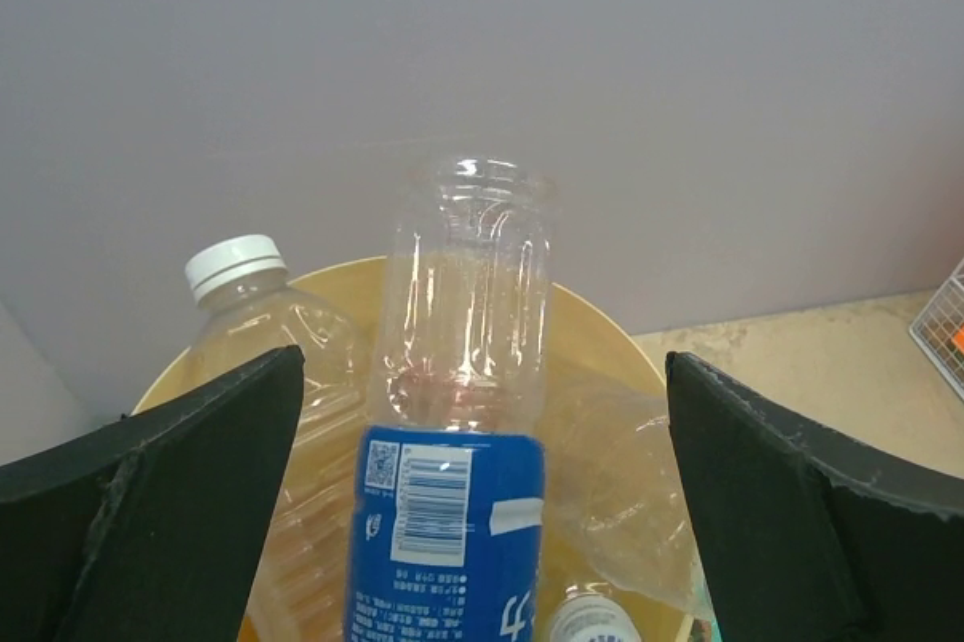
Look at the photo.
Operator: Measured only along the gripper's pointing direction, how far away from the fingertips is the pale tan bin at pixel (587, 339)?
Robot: about 11.1 centimetres
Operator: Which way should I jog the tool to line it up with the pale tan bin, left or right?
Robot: right
